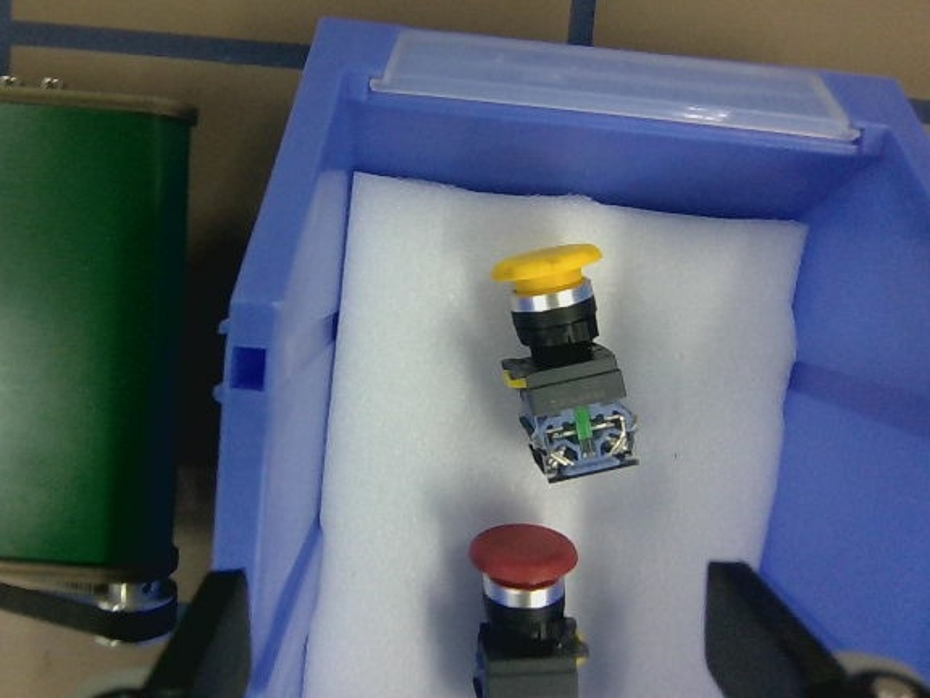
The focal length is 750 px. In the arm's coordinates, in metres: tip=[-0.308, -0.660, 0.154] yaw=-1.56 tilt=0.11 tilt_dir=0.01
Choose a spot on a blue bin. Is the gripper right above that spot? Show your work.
Blue bin: pixel (850, 527)
Where the gripper would land: (449, 459)
Offset right in the image ~ 0.127 m
Offset up in the image ~ -0.015 m
Image right, in the arm's axes = (cos(yaw), sin(yaw)) = (cos(-1.56), sin(-1.56)) = (0.011, -1.000)
Image up, in the arm's axes = (-sin(yaw), cos(yaw)) = (1.000, 0.011)
Move = offset right * image right + offset up * image up = 0.127 * (0.011, -1.000) + (-0.015) * (1.000, 0.011) = (-0.014, -0.127) m
Goal = tip + move = (-0.308, -0.660) + (-0.014, -0.127) = (-0.322, -0.787) m
Length of the move = sqrt((-0.014)**2 + (-0.127)**2) = 0.128 m
Lined up (within 0.02 m)? 0.128 >= 0.02, so no
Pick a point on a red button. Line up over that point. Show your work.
Red button: pixel (527, 556)
Where the gripper would land: (449, 459)
Offset right in the image ~ 0.025 m
Offset up in the image ~ -0.029 m
Image right, in the arm's axes = (cos(yaw), sin(yaw)) = (cos(-1.56), sin(-1.56)) = (0.011, -1.000)
Image up, in the arm's axes = (-sin(yaw), cos(yaw)) = (1.000, 0.011)
Move = offset right * image right + offset up * image up = 0.025 * (0.011, -1.000) + (-0.029) * (1.000, 0.011) = (-0.029, -0.025) m
Goal = tip + move = (-0.308, -0.660) + (-0.029, -0.025) = (-0.337, -0.685) m
Length of the move = sqrt((-0.029)**2 + (-0.025)**2) = 0.038 m
Lined up to begin with (within 0.02 m)? 0.038 >= 0.02, so no
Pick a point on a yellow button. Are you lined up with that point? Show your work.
Yellow button: pixel (544, 270)
Where the gripper would land: (449, 459)
Offset right in the image ~ 0.032 m
Offset up in the image ~ 0.071 m
Image right, in the arm's axes = (cos(yaw), sin(yaw)) = (cos(-1.56), sin(-1.56)) = (0.011, -1.000)
Image up, in the arm's axes = (-sin(yaw), cos(yaw)) = (1.000, 0.011)
Move = offset right * image right + offset up * image up = 0.032 * (0.011, -1.000) + 0.071 * (1.000, 0.011) = (0.071, -0.031) m
Goal = tip + move = (-0.308, -0.660) + (0.071, -0.031) = (-0.237, -0.691) m
Length of the move = sqrt(0.071**2 + (-0.031)**2) = 0.077 m
Lined up (within 0.02 m)? 0.077 >= 0.02, so no
